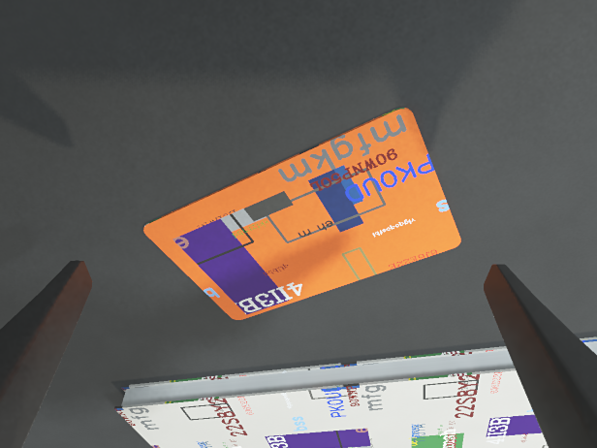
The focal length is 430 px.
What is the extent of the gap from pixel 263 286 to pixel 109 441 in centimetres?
16.0

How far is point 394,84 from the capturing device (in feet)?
0.34

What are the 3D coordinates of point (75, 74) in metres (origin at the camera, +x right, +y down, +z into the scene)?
(-0.053, -0.035, 0.101)

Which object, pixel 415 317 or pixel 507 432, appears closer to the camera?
pixel 415 317

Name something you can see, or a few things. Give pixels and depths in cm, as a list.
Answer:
- card (314, 220): 13.1 cm
- book (360, 408): 18.9 cm

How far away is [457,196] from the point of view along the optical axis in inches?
4.99

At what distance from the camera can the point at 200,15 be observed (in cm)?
9.3

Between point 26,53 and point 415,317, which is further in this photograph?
point 415,317

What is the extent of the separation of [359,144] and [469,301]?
0.264 feet

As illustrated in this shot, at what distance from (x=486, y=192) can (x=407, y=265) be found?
0.114 feet

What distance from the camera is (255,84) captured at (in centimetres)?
10.4

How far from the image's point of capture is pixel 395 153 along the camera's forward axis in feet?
0.38

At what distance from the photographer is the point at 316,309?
0.16 meters

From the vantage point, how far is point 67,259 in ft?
0.47

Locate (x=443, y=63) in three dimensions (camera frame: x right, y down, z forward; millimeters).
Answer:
(34, -37, 101)

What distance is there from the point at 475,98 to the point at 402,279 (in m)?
0.07

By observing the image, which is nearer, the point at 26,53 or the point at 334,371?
the point at 26,53

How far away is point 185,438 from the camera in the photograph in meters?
0.21
